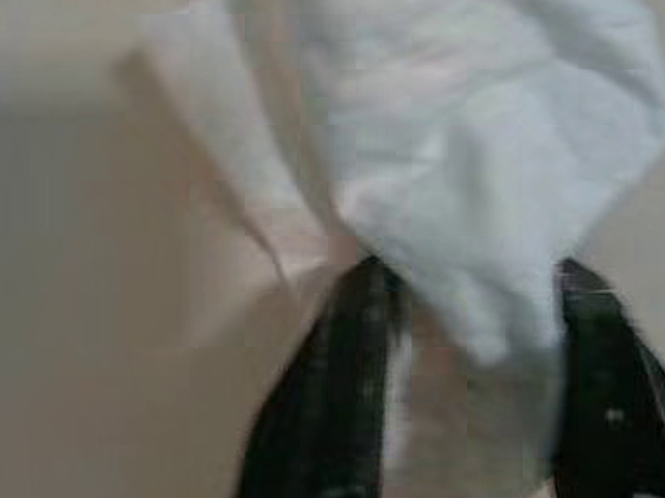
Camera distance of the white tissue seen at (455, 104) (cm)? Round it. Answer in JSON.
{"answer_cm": 9}
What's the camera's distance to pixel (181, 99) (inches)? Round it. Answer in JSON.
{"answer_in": 4}
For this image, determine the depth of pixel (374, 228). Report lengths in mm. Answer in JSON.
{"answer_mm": 86}
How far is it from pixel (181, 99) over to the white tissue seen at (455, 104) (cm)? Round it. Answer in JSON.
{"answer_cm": 4}
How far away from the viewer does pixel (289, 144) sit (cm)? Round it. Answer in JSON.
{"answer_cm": 10}
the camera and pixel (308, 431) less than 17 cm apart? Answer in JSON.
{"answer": true}
